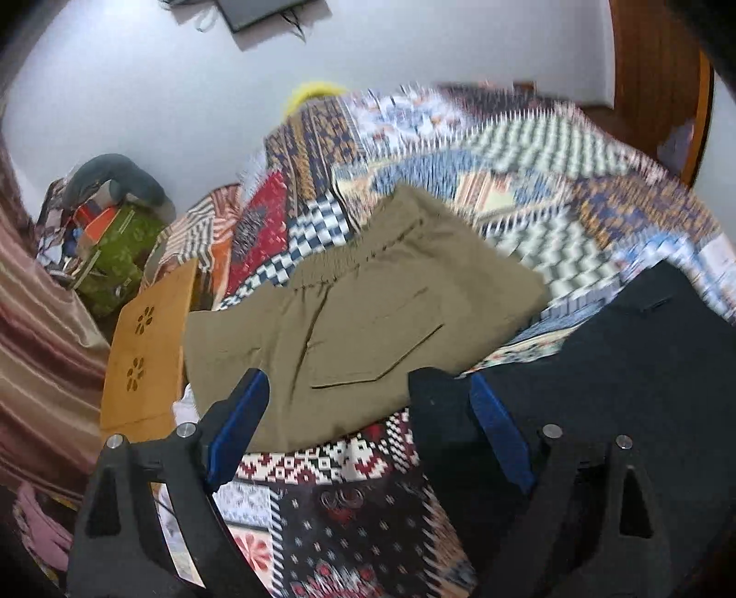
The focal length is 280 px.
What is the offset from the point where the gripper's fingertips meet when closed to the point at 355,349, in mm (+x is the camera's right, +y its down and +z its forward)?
(-10, 6, 87)

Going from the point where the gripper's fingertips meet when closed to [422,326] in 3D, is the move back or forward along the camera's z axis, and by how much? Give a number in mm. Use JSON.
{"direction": "forward", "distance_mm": 65}

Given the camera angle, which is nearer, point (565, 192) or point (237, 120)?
point (565, 192)

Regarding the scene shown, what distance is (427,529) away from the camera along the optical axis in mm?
130

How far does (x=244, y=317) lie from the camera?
0.294m

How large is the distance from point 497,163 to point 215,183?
1.409 m

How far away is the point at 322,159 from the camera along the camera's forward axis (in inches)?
16.57

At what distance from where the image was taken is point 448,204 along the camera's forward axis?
0.262m

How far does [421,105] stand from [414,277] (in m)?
0.429

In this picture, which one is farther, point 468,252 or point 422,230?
point 422,230

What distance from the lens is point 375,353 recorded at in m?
0.205

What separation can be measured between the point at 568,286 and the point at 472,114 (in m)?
0.378

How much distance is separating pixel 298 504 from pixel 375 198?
0.318 metres

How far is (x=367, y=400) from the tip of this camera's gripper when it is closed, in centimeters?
7.3

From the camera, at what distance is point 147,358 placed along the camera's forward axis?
41.7cm

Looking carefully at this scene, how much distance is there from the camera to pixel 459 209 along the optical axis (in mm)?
258

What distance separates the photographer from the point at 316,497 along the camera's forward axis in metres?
0.181

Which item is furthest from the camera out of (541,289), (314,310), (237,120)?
(237,120)

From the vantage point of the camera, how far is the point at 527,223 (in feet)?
0.787

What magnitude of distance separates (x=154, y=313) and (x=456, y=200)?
2.015 feet

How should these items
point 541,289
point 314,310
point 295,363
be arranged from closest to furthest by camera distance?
1. point 541,289
2. point 295,363
3. point 314,310

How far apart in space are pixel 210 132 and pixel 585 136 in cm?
140.6

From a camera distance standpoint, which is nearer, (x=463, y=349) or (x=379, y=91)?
(x=463, y=349)

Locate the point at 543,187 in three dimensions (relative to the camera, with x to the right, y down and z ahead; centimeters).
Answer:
(18.2, -11.4, 24.0)

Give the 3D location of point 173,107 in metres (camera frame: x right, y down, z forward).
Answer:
(-0.899, -0.868, 0.836)

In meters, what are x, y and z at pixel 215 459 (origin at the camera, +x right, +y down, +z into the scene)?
(-0.040, 0.042, 0.057)

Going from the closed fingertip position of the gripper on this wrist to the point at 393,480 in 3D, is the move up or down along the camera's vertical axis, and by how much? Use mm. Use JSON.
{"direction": "down", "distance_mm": 93}
